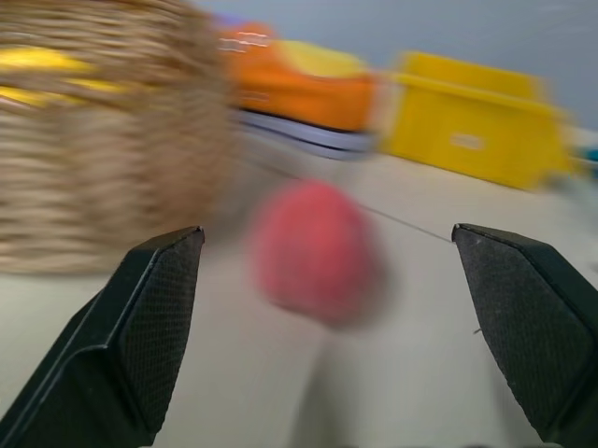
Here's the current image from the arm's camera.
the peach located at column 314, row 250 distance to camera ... 6.6 inches
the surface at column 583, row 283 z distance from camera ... 2.5 inches
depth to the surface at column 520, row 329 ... 2.8 inches
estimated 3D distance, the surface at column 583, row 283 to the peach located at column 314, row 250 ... 4.4 inches
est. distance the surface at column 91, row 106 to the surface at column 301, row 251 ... 4.1 inches
